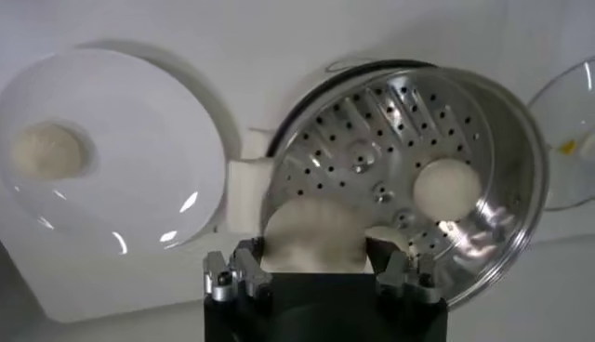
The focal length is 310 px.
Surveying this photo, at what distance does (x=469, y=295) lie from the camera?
1.176ft

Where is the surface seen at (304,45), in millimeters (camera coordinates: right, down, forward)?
(5, -184, 438)

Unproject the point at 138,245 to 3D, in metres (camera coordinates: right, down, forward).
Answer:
(-0.270, 0.119, 0.511)

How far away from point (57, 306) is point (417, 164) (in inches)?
25.11

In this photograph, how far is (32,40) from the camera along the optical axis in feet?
1.268

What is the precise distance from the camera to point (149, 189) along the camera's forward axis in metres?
0.480

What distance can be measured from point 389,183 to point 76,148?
1.426ft

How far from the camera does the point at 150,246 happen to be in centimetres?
51.1

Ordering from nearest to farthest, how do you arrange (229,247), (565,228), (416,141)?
(416,141)
(229,247)
(565,228)

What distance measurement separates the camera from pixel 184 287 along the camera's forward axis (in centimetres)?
56.4

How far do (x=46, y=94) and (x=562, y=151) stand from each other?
824 mm

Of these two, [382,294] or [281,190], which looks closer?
[382,294]

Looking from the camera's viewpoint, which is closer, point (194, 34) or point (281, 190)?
point (281, 190)

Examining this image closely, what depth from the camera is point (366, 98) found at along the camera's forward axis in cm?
32.8

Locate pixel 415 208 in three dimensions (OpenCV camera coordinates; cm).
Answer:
(14.5, 4.3, 39.2)

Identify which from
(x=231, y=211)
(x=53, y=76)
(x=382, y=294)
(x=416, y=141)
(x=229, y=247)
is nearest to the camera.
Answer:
(x=382, y=294)

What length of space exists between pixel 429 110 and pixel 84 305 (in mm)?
643

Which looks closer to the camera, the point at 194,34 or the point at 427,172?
the point at 427,172

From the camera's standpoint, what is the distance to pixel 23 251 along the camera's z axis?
19.12 inches

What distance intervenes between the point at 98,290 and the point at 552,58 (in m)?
0.863

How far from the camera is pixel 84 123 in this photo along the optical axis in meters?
0.427

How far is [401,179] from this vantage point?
0.373 metres

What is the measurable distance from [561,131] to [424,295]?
1.876ft
